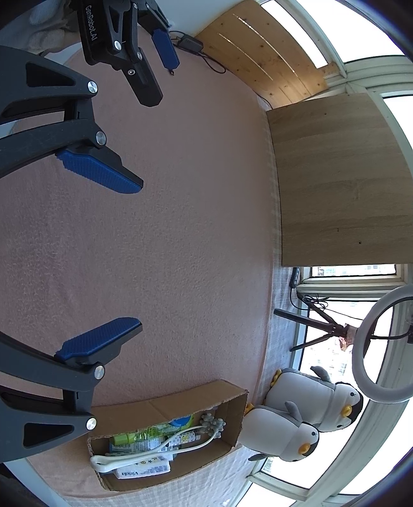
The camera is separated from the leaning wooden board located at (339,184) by 0.366 m.
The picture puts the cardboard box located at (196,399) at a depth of 0.233 m.
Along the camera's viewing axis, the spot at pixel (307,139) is 0.428 m out.
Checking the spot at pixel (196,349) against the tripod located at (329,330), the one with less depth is the spot at pixel (196,349).
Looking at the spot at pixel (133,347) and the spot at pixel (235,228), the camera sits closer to the spot at pixel (133,347).
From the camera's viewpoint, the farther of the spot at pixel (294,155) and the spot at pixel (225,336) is the spot at pixel (294,155).
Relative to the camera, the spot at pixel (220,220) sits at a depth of 0.330 m.
